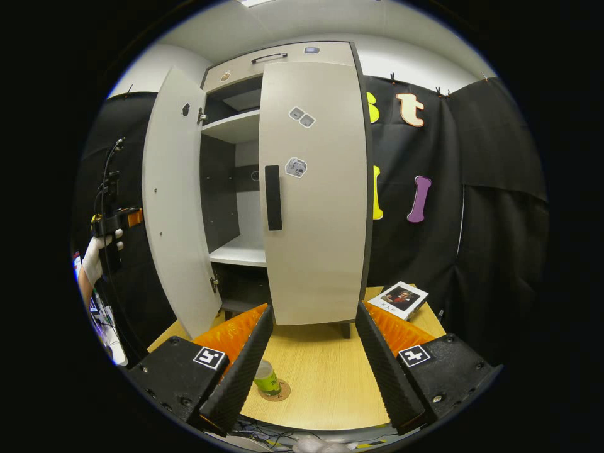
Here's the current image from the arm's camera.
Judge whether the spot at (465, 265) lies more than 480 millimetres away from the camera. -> yep
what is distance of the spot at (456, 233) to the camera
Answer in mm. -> About 890 millimetres from the camera.
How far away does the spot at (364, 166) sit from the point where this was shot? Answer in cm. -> Somewhere near 41.0 centimetres.
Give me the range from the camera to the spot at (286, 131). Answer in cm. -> Roughly 40.0 centimetres from the viewpoint.
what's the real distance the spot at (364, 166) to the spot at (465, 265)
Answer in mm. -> Approximately 1070 millimetres.
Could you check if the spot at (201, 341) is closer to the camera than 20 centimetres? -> yep
